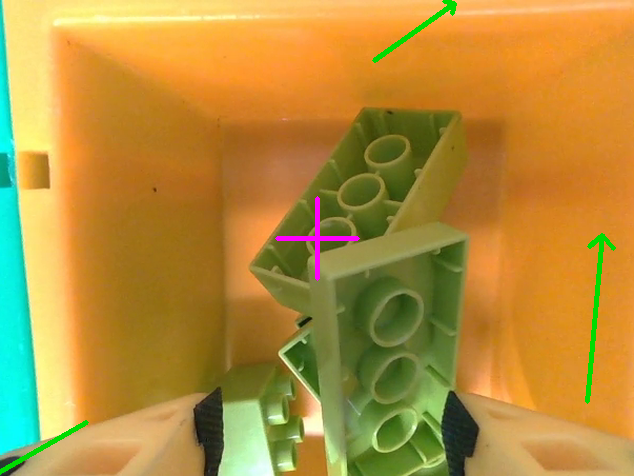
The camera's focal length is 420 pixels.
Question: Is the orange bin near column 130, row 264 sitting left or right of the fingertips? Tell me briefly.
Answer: Should be left.

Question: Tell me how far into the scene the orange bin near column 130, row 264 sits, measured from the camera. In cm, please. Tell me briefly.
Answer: The orange bin near column 130, row 264 sits about 10.0 cm away.

